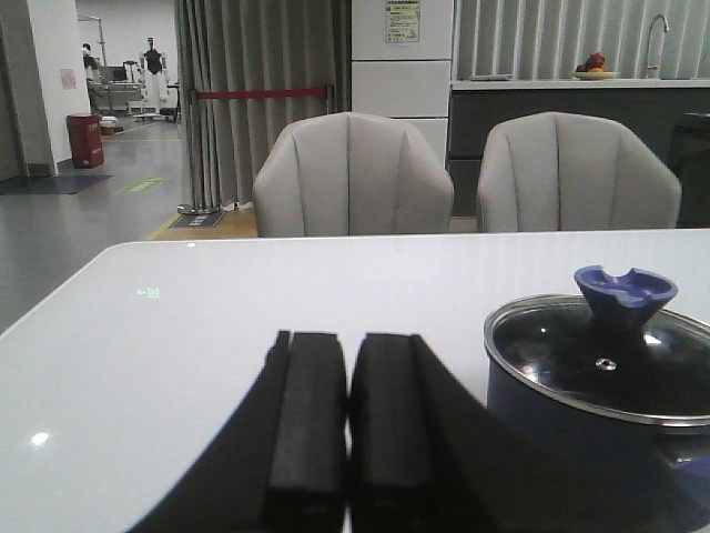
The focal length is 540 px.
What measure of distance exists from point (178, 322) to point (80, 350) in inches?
3.96

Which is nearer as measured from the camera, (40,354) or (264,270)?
(40,354)

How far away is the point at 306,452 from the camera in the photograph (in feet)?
0.256

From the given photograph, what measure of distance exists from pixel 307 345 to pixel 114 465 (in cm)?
35.9

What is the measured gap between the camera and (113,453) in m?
0.406

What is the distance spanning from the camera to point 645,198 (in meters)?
1.318

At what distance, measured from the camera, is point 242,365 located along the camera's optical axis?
20.62 inches

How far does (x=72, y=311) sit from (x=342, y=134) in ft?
2.936

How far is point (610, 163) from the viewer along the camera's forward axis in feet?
4.481

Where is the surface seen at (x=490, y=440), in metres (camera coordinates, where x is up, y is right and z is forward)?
(-0.028, 0.019, 0.076)

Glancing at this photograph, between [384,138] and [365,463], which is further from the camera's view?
[384,138]

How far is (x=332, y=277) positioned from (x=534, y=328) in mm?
385

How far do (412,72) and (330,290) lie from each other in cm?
270.9

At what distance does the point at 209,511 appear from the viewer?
0.062 metres

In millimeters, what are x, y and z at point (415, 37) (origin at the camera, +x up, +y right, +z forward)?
(1168, 339, 3121)

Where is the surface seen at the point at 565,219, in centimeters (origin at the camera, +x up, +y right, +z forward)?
(5.8, 53.8, 140.6)

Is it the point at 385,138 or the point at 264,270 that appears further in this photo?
the point at 385,138

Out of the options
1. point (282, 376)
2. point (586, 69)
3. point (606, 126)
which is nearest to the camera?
point (282, 376)

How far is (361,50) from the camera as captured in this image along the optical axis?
124.32 inches

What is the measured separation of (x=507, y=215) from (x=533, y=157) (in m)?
0.178

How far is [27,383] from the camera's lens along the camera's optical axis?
497 millimetres

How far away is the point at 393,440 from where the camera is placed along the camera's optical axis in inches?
3.33

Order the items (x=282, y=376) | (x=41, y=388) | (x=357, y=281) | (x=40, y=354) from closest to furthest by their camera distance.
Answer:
(x=282, y=376), (x=41, y=388), (x=40, y=354), (x=357, y=281)
